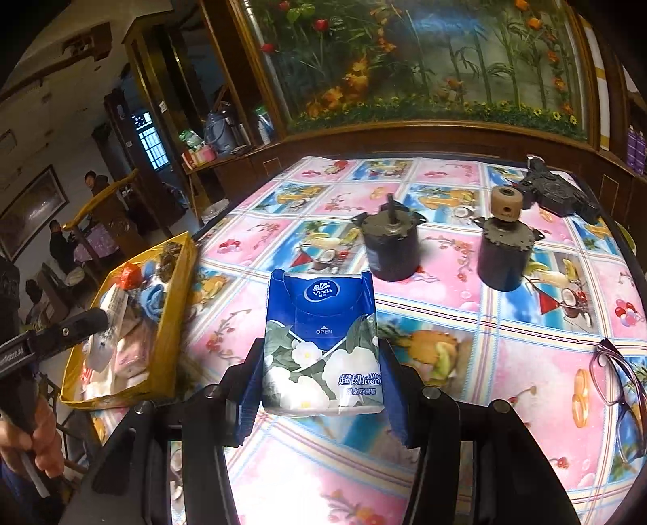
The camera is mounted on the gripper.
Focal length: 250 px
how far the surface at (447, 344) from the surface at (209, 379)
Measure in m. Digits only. 0.232
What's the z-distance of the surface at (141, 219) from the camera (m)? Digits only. 3.156
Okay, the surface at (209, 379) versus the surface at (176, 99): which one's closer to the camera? surface at (209, 379)
